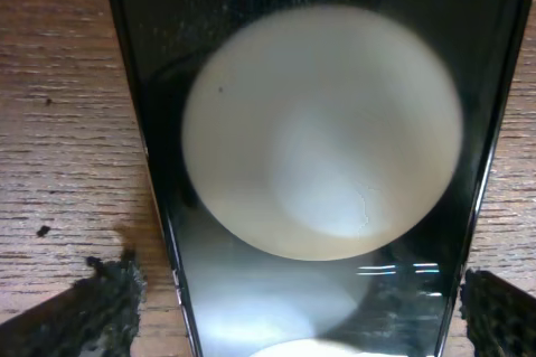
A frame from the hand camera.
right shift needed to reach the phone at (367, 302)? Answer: Yes
